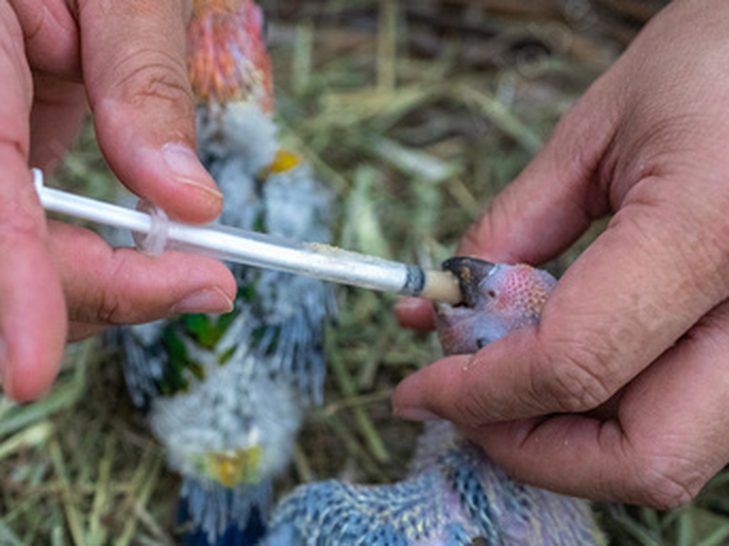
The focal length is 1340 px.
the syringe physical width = 7 mm.
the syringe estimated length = 100 mm.
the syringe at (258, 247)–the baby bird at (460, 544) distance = 94 mm.
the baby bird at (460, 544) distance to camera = 341 mm.
